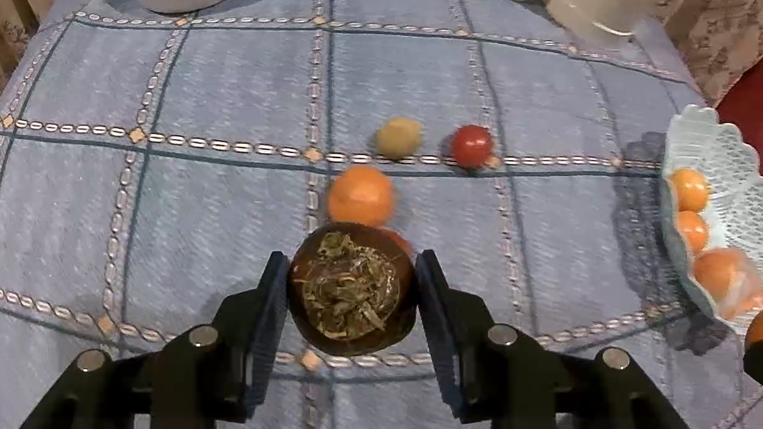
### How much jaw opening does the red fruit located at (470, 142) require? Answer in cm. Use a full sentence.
Measured across, the red fruit located at (470, 142) comes to 2.9cm.

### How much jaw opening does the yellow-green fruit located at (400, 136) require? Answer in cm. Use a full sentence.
Measured across, the yellow-green fruit located at (400, 136) comes to 3.0cm.

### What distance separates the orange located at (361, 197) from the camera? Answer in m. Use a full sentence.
The camera is separated from the orange located at (361, 197) by 0.213m.

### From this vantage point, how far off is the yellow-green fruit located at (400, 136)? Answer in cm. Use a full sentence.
The distance from the camera to the yellow-green fruit located at (400, 136) is 24.9cm.

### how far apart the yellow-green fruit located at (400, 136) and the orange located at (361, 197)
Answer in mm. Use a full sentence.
The real-world distance between the yellow-green fruit located at (400, 136) and the orange located at (361, 197) is approximately 57mm.

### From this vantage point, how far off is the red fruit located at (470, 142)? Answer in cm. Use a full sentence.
The camera is separated from the red fruit located at (470, 142) by 25.1cm.

